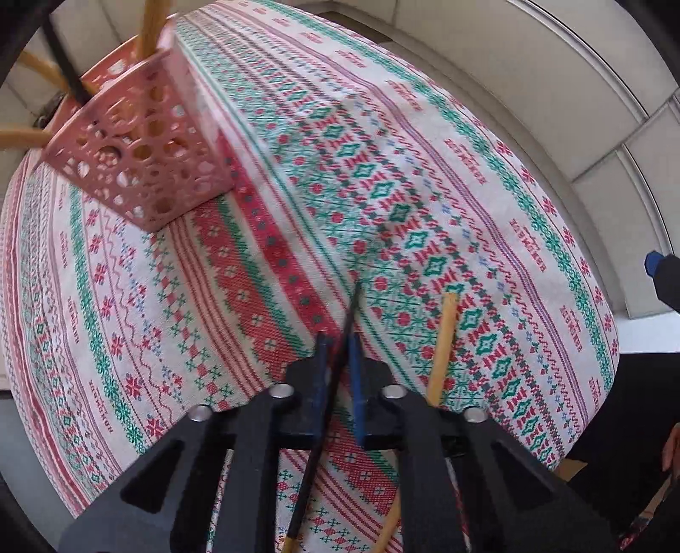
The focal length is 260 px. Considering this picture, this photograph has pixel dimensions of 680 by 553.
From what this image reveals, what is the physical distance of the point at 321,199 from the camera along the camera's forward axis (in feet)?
0.459

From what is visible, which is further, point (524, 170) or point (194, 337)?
point (524, 170)

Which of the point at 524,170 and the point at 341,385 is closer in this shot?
the point at 341,385

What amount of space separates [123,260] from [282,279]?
117 millimetres

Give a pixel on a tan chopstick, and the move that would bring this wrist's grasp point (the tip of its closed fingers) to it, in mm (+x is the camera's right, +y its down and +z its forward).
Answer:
(444, 345), offset (54, -1, -6)

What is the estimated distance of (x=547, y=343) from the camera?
127 mm

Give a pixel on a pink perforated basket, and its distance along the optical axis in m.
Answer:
(140, 170), 0.073 m

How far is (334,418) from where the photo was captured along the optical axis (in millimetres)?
118

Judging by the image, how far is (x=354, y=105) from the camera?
0.154 meters

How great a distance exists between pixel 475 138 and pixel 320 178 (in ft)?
0.393

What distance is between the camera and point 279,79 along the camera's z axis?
0.535 ft

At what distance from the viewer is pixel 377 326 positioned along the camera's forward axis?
5.06 inches

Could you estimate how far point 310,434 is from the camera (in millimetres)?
65

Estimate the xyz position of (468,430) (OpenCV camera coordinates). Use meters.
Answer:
(0.037, 0.043, 0.059)

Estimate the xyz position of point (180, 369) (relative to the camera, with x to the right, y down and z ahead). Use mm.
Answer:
(-88, 51, 120)

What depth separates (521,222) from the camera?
0.464 feet

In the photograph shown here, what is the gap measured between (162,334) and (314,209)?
11.4cm

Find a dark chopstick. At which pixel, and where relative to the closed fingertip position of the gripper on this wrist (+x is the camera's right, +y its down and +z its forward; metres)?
(340, 340), offset (0.001, -0.004, -0.005)

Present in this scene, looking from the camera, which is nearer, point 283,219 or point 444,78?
point 283,219

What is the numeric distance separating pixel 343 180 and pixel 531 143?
2.226ft
